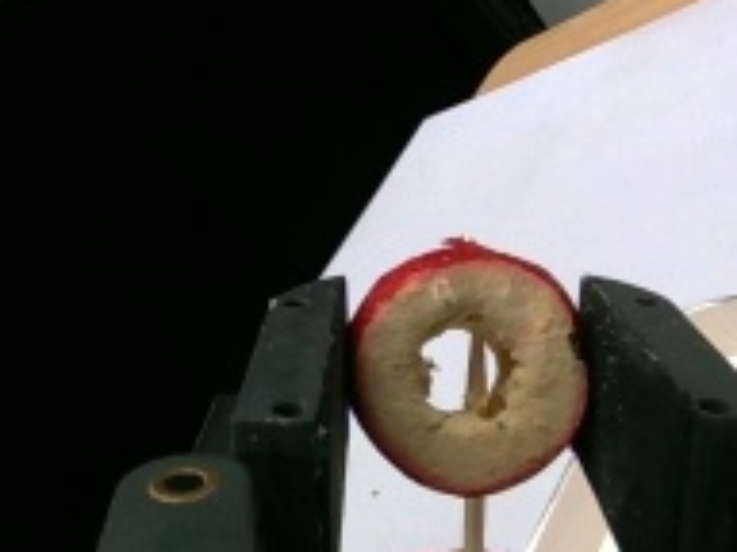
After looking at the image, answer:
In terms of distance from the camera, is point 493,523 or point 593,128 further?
point 593,128

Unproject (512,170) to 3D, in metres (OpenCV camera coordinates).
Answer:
(0.079, -0.057, 0.454)

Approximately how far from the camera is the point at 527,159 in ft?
1.466

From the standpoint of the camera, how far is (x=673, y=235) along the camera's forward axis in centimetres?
30.4

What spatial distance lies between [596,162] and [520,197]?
49 millimetres

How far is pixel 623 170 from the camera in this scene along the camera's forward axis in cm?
36.4

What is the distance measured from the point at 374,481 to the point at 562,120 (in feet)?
0.726

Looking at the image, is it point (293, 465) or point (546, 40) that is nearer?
point (293, 465)

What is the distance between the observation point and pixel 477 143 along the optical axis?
0.518m

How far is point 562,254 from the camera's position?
35.6 cm

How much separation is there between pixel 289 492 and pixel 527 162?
39.1cm

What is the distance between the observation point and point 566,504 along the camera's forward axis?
0.760ft

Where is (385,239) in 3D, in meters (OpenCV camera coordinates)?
(0.012, -0.023, 0.530)

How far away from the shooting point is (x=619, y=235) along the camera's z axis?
0.332m

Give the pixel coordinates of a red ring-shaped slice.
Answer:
[539, 392]

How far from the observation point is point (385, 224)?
548 millimetres

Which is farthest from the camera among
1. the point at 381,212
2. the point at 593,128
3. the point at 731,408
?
the point at 381,212

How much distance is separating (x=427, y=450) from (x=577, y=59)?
0.445 meters
